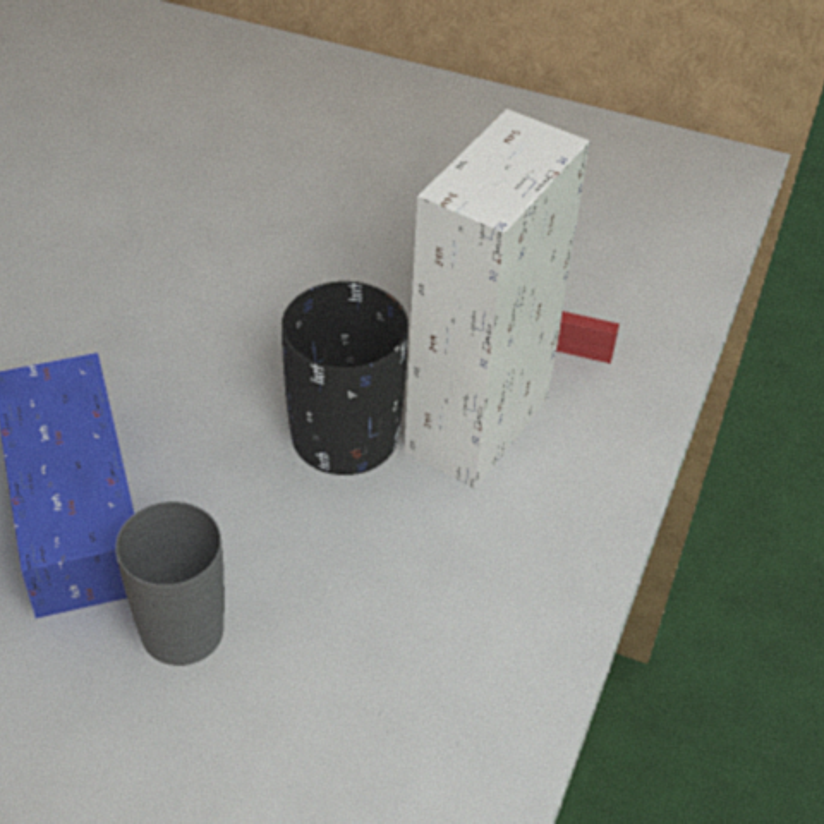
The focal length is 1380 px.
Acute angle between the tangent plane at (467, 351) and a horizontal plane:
90°
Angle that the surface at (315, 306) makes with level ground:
90°
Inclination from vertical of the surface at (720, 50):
0°
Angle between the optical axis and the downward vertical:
42°
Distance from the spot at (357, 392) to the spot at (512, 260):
15.9 cm
